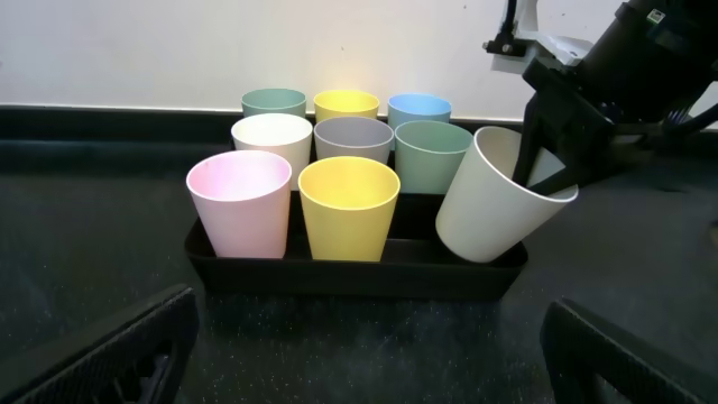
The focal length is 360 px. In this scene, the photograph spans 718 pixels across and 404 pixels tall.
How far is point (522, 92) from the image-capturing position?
0.48 m

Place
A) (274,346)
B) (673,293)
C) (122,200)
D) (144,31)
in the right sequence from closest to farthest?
(274,346) < (673,293) < (122,200) < (144,31)

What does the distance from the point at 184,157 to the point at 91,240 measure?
17.0 cm

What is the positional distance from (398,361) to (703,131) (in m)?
0.58

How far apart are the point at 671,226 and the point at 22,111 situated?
78.3 cm

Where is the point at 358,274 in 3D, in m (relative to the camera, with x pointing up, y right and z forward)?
(-0.053, 0.005, 0.271)

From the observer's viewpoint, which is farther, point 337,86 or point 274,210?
point 337,86

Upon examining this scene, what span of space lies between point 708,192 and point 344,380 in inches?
20.57

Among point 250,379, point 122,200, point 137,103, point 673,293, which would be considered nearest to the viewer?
point 250,379

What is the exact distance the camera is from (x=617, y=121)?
18.4 cm

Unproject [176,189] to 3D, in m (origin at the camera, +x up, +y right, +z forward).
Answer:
(0.015, -0.198, 0.412)

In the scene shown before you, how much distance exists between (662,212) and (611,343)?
457 millimetres

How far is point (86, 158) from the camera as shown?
1.508 ft

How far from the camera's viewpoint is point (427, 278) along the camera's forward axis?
27.1cm

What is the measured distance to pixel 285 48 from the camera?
0.44 m

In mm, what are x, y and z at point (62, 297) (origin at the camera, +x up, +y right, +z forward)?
(-74, -222, 277)

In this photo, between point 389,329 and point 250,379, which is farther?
point 389,329

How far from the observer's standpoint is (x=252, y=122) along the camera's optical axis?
357 mm

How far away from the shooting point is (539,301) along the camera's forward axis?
0.29 metres

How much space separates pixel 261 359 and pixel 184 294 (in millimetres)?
173

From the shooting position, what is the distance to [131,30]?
42.2 cm

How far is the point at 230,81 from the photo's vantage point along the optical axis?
1.498ft

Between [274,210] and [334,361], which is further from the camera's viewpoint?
[274,210]
